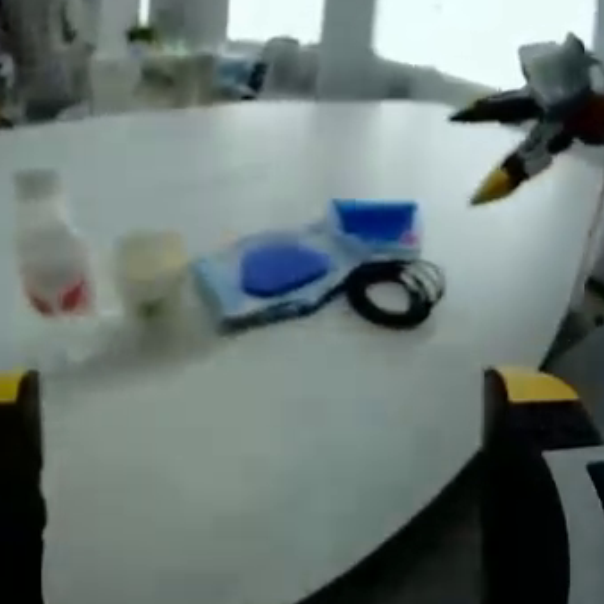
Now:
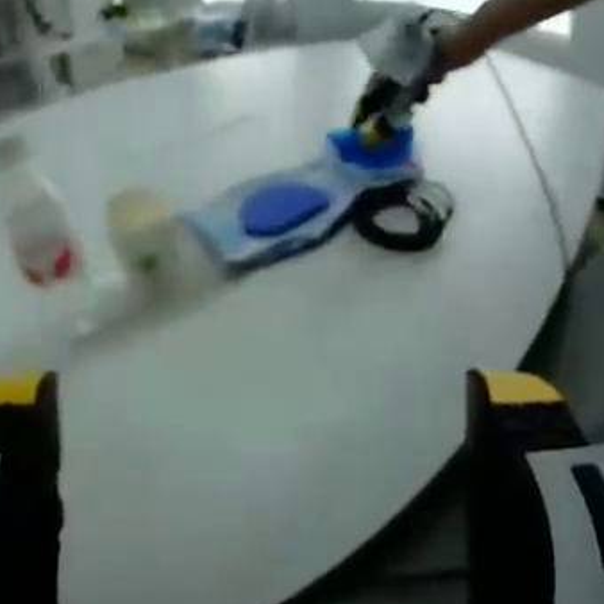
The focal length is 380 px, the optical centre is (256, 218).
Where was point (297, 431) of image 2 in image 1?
[273, 484]
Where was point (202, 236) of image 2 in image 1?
[204, 288]
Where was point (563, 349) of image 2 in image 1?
hidden
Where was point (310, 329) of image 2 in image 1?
[295, 392]
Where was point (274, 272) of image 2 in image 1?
[268, 333]
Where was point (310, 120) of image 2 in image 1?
[317, 181]
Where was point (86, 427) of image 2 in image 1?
[73, 454]
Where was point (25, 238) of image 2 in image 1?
[38, 268]
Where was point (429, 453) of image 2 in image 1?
[392, 516]
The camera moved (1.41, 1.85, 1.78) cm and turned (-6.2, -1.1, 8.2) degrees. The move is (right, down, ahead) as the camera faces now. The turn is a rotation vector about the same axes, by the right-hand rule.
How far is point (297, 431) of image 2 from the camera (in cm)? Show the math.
Match in image 1: (273, 484)
Lens distortion: too large to triangulate
Depth ~ 21.7 cm
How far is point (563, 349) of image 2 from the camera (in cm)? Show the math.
Match in image 1: hidden, so can't triangulate
Depth ~ 23.4 cm
